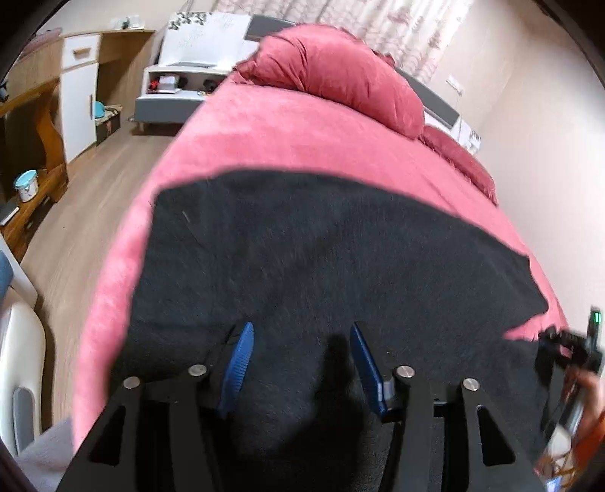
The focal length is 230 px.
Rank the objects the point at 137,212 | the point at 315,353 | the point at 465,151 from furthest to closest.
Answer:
the point at 465,151 > the point at 137,212 > the point at 315,353

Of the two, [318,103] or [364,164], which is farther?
[318,103]

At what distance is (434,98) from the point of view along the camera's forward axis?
4.488 ft

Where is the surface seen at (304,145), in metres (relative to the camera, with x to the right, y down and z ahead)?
(0.009, -0.179, 0.325)

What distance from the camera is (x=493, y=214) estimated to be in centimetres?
70.7

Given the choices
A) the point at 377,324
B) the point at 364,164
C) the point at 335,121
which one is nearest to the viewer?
the point at 377,324

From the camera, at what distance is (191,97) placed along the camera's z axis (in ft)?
3.075

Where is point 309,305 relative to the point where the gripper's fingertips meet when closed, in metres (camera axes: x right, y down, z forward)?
(0.007, -0.009, 0.005)

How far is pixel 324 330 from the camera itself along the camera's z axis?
13.0cm

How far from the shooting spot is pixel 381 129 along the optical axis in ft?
2.293

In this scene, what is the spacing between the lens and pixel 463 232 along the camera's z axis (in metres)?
0.276

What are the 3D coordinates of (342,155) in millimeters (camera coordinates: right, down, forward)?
(71, -174, 346)

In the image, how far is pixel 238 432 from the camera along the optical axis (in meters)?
0.085

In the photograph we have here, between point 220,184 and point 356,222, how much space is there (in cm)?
11.7

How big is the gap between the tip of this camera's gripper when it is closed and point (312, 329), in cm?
1.0

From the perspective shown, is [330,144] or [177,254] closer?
[177,254]

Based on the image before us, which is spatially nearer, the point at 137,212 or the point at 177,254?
the point at 177,254

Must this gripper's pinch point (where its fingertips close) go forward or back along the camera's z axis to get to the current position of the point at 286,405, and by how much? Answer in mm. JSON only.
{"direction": "back", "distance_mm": 32}

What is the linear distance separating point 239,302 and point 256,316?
13 mm

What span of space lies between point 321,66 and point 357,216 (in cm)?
80.1

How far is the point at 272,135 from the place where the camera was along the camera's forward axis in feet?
1.051

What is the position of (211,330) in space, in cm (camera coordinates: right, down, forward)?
(-4.6, 3.6, 11.3)

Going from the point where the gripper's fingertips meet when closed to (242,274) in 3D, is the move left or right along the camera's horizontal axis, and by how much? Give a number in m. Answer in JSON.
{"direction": "left", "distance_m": 0.033}

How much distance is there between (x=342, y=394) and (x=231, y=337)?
6.7 cm

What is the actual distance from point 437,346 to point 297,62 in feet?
2.950

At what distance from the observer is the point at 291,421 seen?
0.094m

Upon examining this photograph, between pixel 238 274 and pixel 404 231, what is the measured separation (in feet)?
0.539
